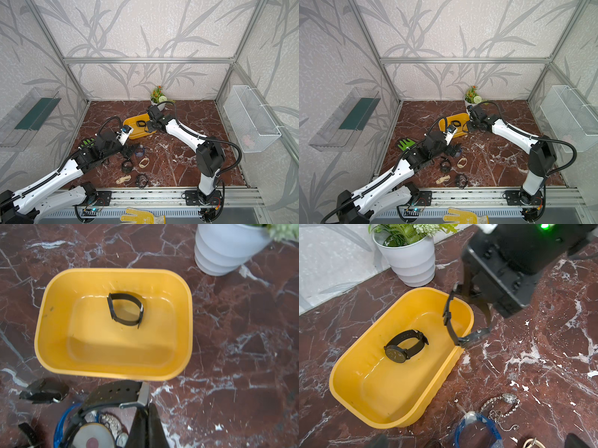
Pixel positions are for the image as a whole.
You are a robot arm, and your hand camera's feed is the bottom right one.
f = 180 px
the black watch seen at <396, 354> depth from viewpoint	36.0 centimeters
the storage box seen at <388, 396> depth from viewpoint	34.7 centimeters
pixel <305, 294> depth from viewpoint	52.9 centimeters
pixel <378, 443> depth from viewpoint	9.0 centimeters
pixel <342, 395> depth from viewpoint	30.3 centimeters
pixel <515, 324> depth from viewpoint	38.6 centimeters
